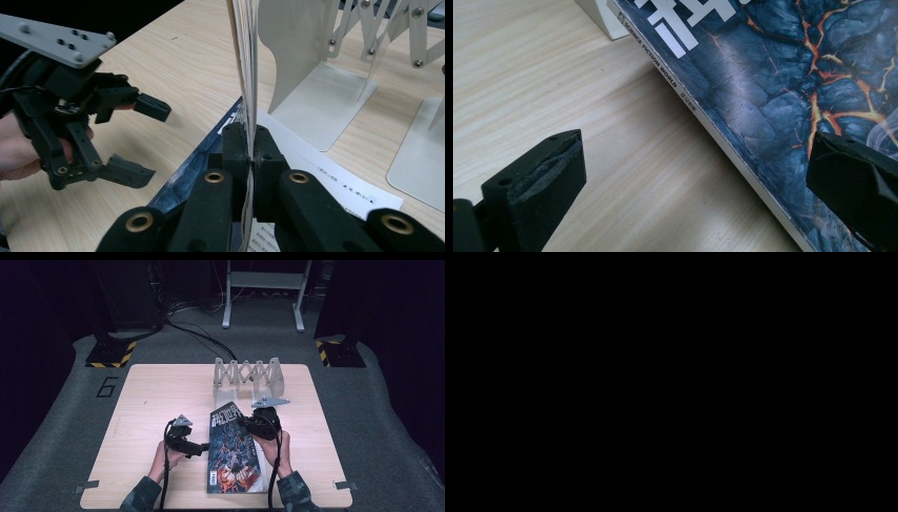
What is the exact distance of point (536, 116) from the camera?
0.461 feet

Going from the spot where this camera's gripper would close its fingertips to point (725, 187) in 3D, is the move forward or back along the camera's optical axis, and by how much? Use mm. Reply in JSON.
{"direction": "forward", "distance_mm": 33}

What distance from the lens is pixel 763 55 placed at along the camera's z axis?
0.127 m

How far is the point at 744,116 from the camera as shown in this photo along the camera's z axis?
0.410ft

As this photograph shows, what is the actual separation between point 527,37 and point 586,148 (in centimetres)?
10.2

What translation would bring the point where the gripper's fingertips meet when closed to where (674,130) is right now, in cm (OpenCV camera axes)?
(-1.0, -0.4, 4.5)

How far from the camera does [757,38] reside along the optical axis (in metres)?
0.126

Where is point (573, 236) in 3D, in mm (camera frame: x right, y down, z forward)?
(-52, 56, 115)

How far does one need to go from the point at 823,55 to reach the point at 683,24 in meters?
0.079

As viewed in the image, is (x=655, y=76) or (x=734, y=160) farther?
(x=655, y=76)

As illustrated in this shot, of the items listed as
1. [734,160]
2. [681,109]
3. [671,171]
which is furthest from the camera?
[681,109]

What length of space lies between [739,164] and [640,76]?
101 millimetres

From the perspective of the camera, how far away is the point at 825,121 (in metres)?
0.127

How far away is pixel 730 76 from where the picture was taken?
12.7 cm

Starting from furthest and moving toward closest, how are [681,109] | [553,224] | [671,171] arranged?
[681,109] → [671,171] → [553,224]

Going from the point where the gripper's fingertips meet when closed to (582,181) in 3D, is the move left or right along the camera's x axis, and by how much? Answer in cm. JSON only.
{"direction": "left", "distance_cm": 4.3}

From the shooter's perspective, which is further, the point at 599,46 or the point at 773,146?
the point at 599,46

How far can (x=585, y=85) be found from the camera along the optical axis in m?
0.160

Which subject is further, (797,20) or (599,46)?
(599,46)

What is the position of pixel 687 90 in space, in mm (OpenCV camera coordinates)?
(6, -19, 119)

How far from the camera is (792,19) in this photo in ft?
0.408

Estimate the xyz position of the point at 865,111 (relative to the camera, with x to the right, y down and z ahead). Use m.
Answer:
(0.105, -0.008, 0.125)

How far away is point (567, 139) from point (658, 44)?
0.072 metres

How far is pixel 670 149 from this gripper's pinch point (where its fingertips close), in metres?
0.040

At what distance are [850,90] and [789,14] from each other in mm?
54

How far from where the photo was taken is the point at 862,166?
0.062 metres

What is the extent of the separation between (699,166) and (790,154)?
0.179ft
